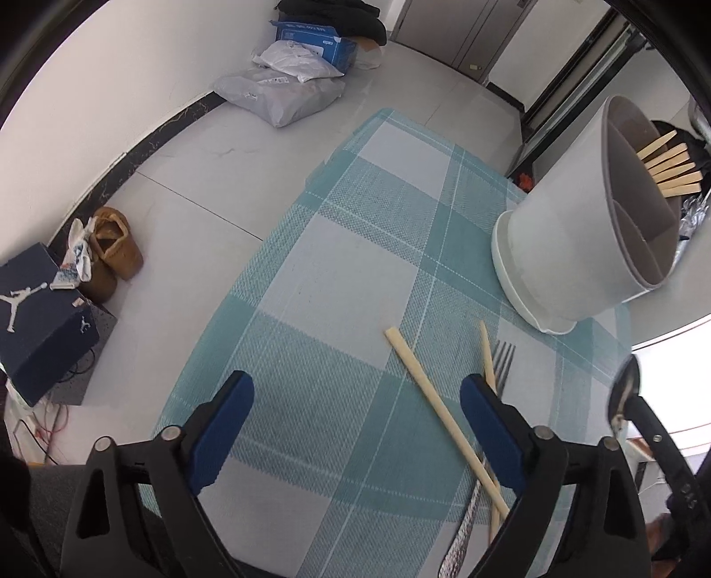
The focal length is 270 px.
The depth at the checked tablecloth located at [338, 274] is 0.155 m.
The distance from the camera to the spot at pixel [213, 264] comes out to 0.561 m.
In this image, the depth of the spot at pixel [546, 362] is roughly 0.180 m.
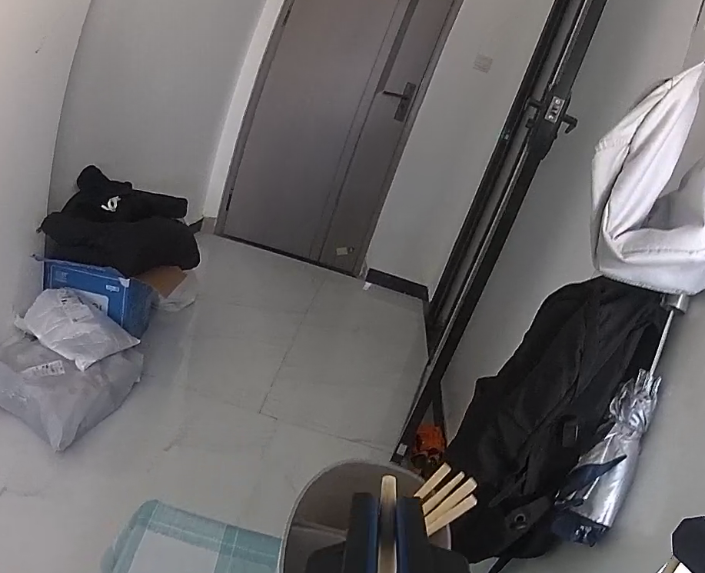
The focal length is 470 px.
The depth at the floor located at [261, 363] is 1.506 m.
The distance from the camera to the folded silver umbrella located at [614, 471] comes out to 0.463 m.
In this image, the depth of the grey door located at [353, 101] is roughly 2.331 m.
